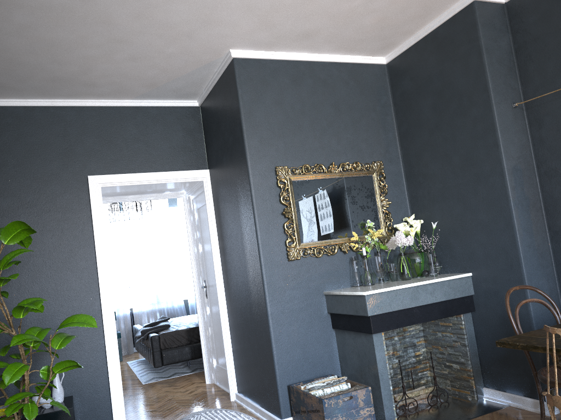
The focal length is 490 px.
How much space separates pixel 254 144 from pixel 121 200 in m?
2.23

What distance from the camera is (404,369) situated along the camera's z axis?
411cm

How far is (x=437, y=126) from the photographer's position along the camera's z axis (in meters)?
4.00

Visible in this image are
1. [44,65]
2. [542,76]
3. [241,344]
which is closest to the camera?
[542,76]

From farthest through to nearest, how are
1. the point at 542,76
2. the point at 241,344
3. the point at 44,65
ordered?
the point at 241,344
the point at 44,65
the point at 542,76

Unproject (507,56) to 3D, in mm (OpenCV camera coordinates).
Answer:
(1672, -1196, 3586)

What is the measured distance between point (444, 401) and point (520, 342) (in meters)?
1.70

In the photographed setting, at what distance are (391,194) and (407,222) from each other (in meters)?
0.29

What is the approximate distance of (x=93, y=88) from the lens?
4.29m

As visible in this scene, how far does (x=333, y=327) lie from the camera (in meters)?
3.93

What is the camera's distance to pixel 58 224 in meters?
4.31

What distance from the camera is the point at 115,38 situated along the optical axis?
3.47 m

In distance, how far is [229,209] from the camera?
14.4ft

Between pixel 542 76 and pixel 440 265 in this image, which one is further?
pixel 440 265

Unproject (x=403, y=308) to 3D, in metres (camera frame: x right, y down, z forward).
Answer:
(0.89, 0.66, 3.52)

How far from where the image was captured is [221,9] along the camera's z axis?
10.7 ft

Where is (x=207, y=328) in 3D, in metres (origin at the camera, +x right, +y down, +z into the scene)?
(-0.83, 1.26, 5.54)

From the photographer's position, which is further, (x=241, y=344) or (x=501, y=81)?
(x=241, y=344)

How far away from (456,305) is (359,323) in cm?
79

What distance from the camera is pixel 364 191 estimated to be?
4224 millimetres

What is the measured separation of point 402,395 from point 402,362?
0.49m

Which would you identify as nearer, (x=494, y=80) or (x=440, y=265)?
(x=494, y=80)

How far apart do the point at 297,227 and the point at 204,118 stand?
1684 millimetres
